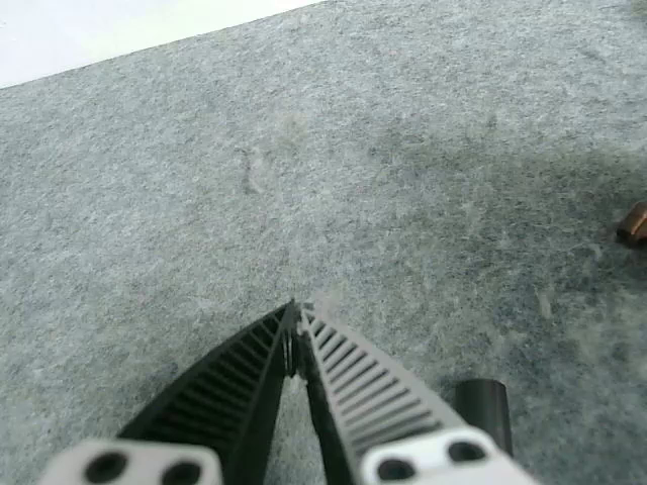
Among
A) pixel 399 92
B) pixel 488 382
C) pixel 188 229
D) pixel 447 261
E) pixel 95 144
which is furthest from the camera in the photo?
pixel 95 144

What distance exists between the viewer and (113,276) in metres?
0.264

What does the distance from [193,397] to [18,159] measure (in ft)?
1.226

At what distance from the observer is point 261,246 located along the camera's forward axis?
9.83 inches

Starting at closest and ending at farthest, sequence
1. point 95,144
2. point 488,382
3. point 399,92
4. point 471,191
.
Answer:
point 488,382, point 471,191, point 399,92, point 95,144

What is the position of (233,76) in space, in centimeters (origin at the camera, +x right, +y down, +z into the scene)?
(-7.2, -13.3, 36.7)

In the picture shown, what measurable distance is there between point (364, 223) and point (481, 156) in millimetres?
75

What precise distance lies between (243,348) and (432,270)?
0.126 m

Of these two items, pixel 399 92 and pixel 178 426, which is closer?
pixel 178 426

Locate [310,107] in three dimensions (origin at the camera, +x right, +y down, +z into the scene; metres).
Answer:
(-0.009, -0.093, 0.315)

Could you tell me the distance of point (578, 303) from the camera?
187 mm

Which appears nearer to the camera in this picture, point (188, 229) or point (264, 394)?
point (264, 394)

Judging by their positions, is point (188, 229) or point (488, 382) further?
point (188, 229)

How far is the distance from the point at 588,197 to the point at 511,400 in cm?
10.8

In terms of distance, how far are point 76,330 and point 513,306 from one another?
22.1cm

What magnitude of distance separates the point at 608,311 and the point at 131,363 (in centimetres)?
21.4

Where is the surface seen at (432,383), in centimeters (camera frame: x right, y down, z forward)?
(4.4, 5.7, 18.3)

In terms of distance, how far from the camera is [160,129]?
0.346 m

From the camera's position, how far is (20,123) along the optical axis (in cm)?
40.8

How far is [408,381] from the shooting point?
0.094m

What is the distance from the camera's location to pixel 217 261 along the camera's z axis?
251 mm

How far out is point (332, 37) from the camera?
0.366m

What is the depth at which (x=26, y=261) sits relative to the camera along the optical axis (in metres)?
0.292
